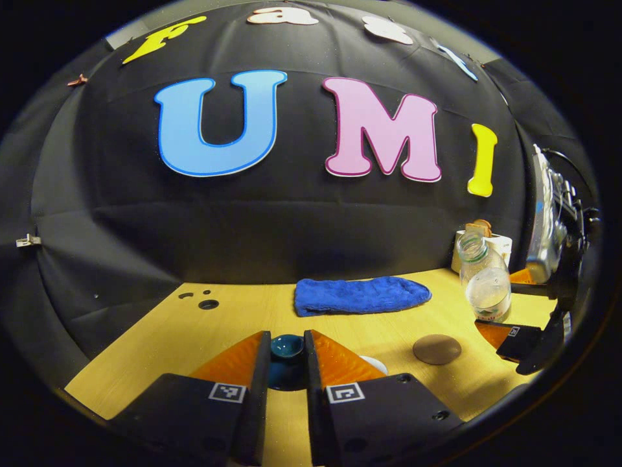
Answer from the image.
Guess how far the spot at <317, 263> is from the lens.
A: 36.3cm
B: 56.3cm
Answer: B
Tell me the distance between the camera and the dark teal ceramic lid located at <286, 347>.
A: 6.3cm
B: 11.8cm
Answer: B
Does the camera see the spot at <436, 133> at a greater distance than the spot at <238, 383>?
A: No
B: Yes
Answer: B
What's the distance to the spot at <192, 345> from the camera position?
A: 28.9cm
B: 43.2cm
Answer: A
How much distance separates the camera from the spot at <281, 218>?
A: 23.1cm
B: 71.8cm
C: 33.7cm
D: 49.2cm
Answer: D
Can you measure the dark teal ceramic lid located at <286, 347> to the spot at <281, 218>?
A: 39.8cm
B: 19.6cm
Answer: A
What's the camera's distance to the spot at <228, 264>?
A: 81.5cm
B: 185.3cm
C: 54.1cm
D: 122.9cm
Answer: C
